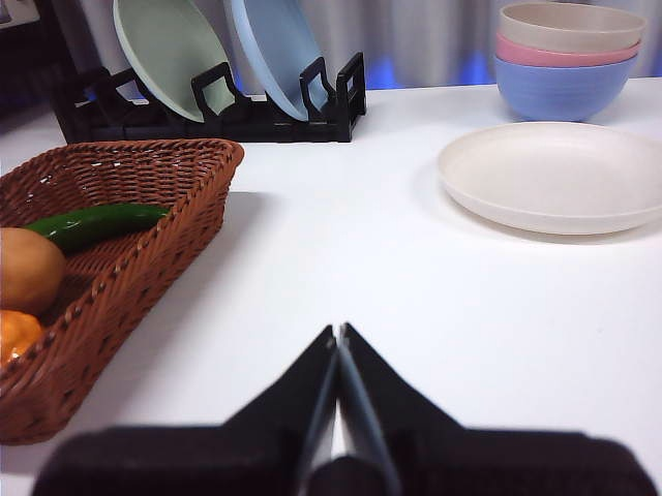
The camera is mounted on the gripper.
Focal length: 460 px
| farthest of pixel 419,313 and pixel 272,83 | Pixel 272,83 |
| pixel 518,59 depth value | 50.6 cm |
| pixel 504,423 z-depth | 22.9 cm |
